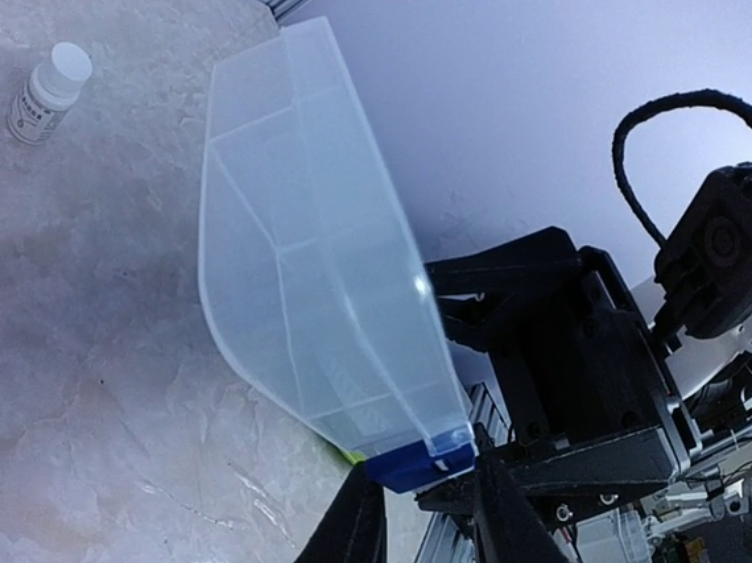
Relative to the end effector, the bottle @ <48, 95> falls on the left.
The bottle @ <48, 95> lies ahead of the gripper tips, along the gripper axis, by 5.5 inches.
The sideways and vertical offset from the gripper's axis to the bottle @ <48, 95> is 7.9 inches to the left and 3.1 inches up.
